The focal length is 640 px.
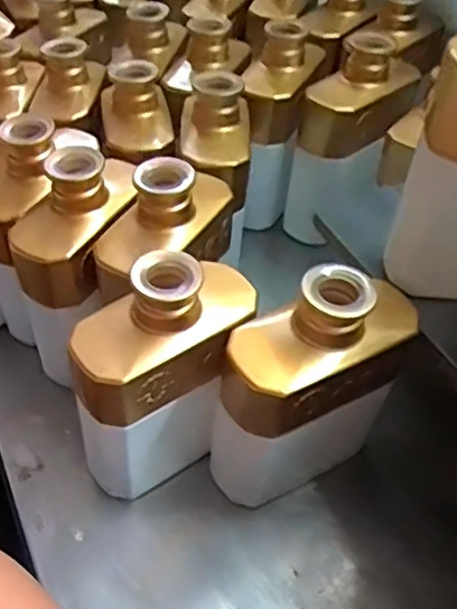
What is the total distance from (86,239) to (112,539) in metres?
0.20

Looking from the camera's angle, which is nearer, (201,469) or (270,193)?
(201,469)

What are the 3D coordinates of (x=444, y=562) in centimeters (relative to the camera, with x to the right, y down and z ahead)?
(13.7, 16.5, 41.4)

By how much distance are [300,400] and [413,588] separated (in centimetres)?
15.7

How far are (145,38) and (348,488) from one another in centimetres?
39.9

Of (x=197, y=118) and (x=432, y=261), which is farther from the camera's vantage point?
(x=197, y=118)

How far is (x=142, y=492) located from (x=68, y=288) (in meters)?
0.15

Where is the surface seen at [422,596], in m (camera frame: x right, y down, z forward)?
(0.119, 0.180, 0.397)

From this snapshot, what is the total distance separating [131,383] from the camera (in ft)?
1.10

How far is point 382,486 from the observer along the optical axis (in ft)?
1.46

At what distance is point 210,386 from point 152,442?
52 mm

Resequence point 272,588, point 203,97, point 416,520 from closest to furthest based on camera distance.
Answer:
1. point 272,588
2. point 416,520
3. point 203,97

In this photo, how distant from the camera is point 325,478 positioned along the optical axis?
0.45 m

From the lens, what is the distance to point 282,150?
58.3 centimetres

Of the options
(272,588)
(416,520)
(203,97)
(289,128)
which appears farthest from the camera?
(289,128)

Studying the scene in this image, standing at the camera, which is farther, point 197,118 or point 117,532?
point 197,118

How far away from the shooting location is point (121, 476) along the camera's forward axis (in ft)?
1.31

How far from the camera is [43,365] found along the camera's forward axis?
19.03 inches

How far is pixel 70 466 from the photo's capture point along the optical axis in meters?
0.44

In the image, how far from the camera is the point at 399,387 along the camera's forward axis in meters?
0.50

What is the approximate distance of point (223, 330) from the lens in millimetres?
359

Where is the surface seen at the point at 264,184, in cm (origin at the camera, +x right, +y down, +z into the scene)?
(3.1, -10.8, 60.3)

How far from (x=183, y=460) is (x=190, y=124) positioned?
245mm
